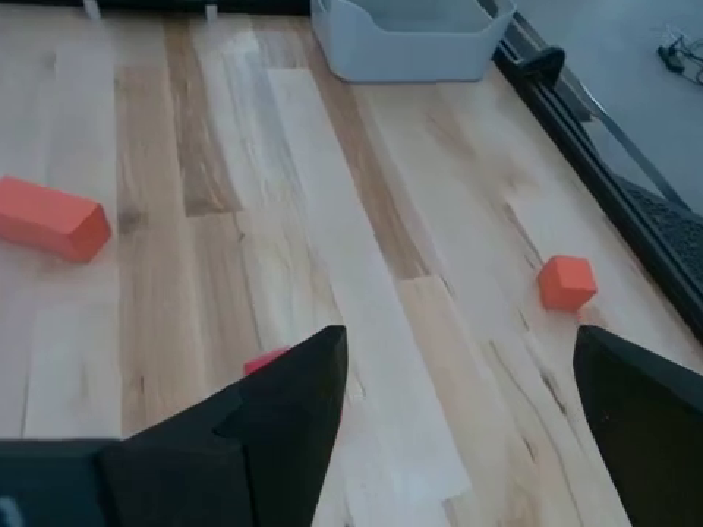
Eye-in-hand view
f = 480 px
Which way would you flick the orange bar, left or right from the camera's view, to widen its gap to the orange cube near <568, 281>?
left
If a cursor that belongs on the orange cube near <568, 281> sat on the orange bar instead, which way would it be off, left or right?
left
